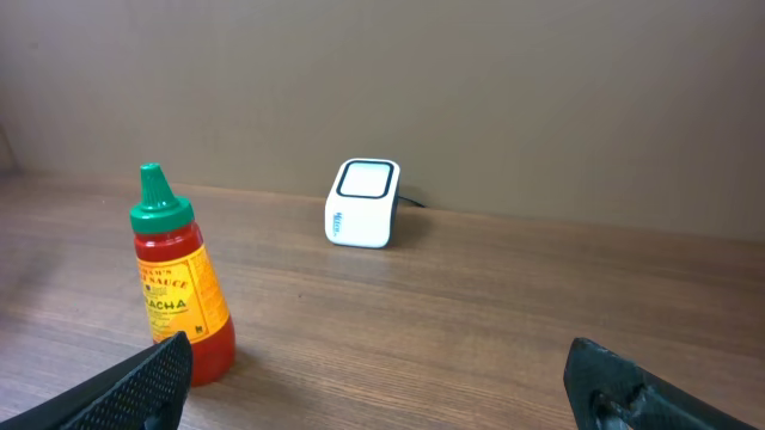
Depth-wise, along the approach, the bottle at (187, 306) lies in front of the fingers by 16 cm.
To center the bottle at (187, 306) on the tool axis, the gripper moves 14 cm left and 11 cm down.
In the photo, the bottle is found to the left of the gripper.
